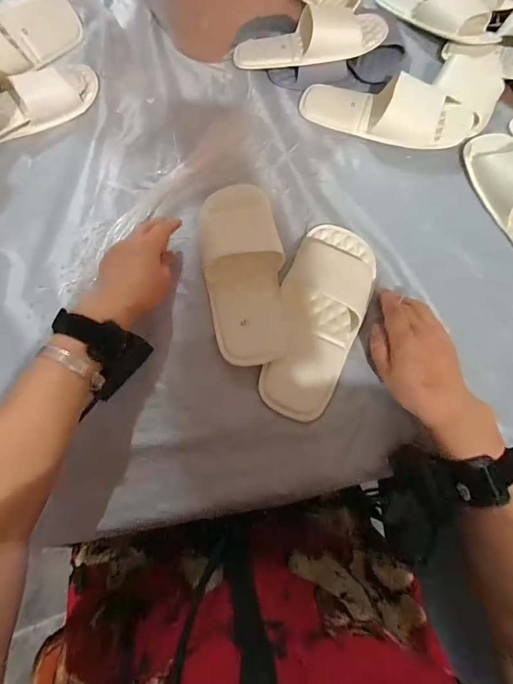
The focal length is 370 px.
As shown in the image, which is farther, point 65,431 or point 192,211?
point 192,211

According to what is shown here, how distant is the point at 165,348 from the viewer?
41.9 centimetres

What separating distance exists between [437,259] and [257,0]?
1.516ft

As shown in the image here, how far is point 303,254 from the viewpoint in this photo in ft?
1.468

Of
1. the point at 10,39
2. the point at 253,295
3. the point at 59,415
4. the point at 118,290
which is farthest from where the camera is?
the point at 10,39

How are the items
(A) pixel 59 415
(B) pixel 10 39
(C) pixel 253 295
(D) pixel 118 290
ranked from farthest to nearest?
(B) pixel 10 39 > (C) pixel 253 295 > (D) pixel 118 290 > (A) pixel 59 415

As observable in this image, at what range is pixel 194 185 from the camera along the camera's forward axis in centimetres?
47.5

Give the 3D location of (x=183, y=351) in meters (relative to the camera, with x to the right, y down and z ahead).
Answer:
(-0.083, 0.003, 0.422)

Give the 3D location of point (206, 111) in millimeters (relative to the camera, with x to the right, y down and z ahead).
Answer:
(-75, -352, 492)

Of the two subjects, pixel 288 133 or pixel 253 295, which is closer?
pixel 253 295

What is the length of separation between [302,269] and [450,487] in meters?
0.256

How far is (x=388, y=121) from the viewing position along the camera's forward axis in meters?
0.485

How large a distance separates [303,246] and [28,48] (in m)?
0.534

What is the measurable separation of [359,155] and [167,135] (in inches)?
11.20

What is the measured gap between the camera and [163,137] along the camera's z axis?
48.2 cm

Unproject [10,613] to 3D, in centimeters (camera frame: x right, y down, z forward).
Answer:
(-15.5, 16.2, 26.4)

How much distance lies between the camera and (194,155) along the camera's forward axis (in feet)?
1.569

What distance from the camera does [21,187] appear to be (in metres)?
0.454

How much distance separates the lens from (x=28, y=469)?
0.286 metres

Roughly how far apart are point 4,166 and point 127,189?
180 millimetres

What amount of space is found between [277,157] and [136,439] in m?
0.403

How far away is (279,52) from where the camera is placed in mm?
497

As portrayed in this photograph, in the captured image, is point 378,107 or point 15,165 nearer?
point 15,165
